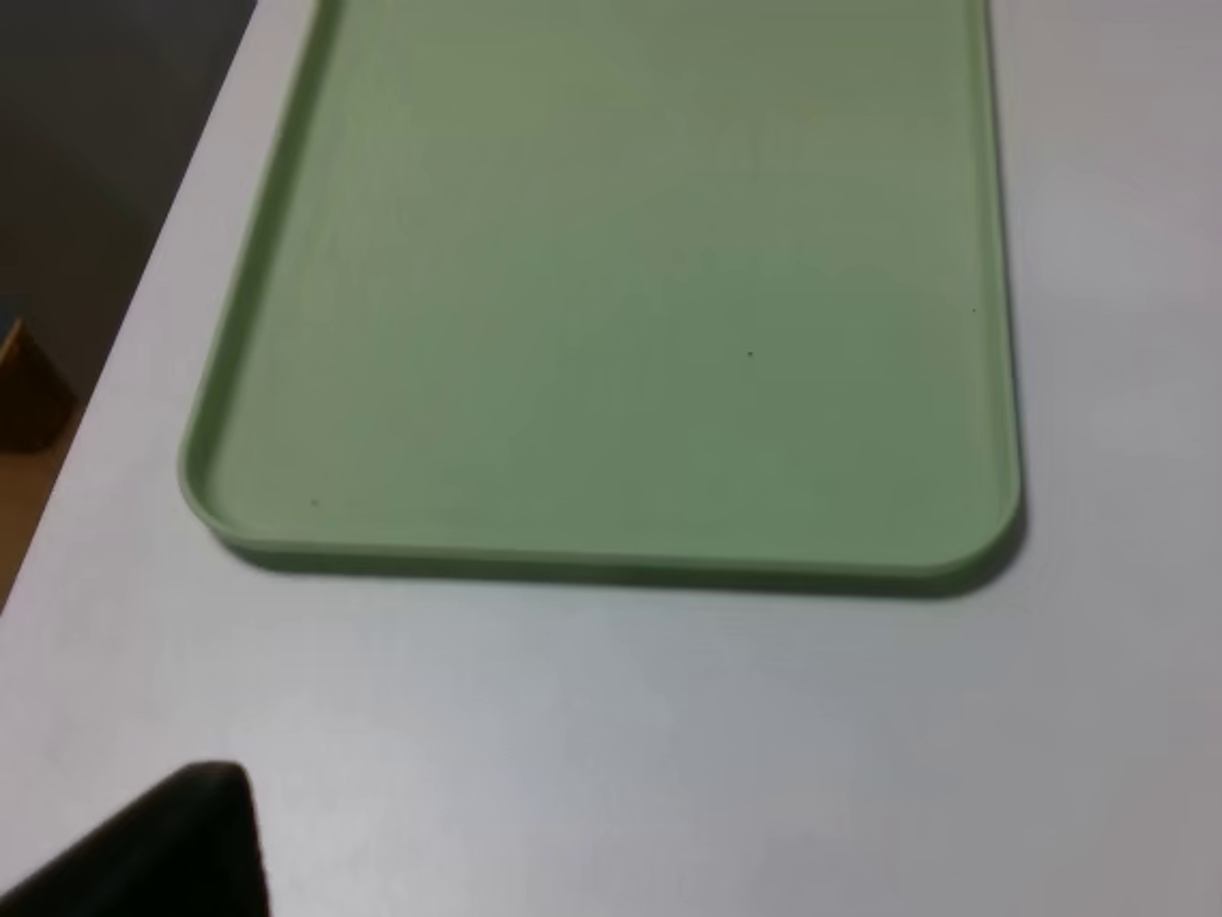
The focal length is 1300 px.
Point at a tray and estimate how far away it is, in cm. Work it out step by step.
Location: (647, 258)
Endpoints: (230, 296), (1006, 296)
Span in pixels = 1006 - 230 = 776 px
Real span ≈ 25.9 cm
Depth = focal length · real span / span in pixels = 1300 · 25.9 / 776 = 43.4 cm
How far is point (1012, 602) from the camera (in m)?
0.385
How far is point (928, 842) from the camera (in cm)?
34.7
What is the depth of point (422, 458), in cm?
41.2
